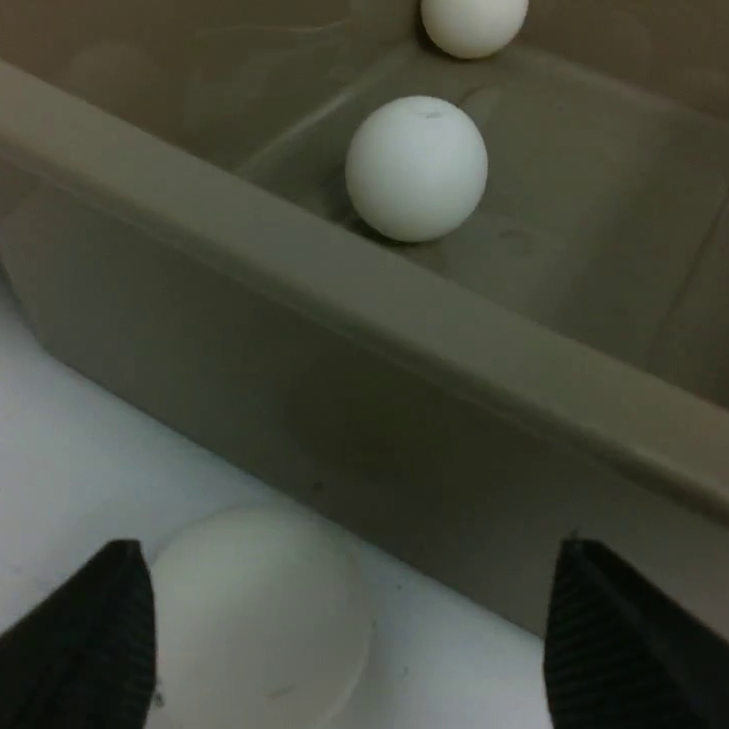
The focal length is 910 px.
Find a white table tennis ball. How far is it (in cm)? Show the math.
Position in the image: (416, 155)
Edge pixels: (416, 96), (416, 241)
Apparent span = 241 - 96 = 145 px
True span ≈ 4.1 cm
Depth = focal length · true span / apparent span = 910 · 4.1 / 145 = 25.7 cm
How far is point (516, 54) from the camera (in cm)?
38.8
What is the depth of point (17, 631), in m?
0.091
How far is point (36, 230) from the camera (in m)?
0.174
